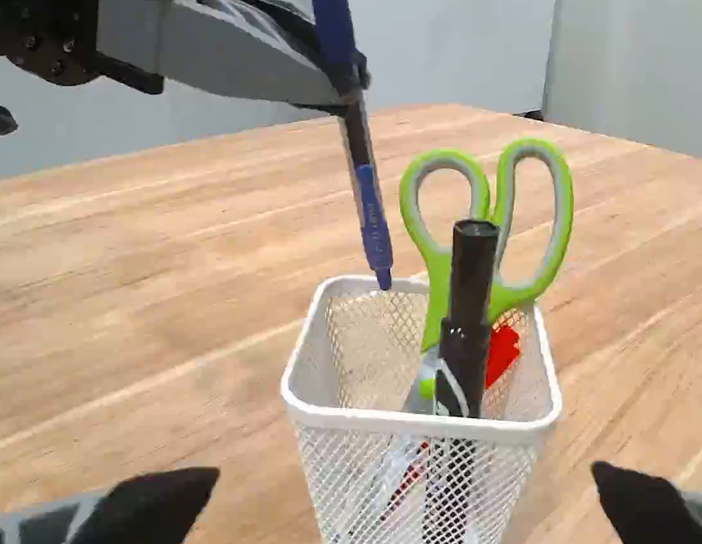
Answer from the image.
Would you say the black marker at (x=468, y=314) sits under 40 centimeters away from the camera? Write 1 for yes and 0 for no. 1
between the surface at (x=248, y=489) and the surface at (x=640, y=66) which is further from camera The surface at (x=640, y=66).
Can you estimate how far the surface at (x=248, y=489) is from the black marker at (x=468, y=314)? 17.2 centimeters.
Taking depth into account, what's the distance between the surface at (x=23, y=536) and the surface at (x=261, y=73)? 14.9 centimeters.
Which of the surface at (x=252, y=109) and the surface at (x=23, y=536) is the camera farther from? The surface at (x=252, y=109).
the surface at (x=513, y=387) or the surface at (x=261, y=73) nearer to camera The surface at (x=261, y=73).
Let me know the depth of the surface at (x=203, y=426). 35.6 centimeters.
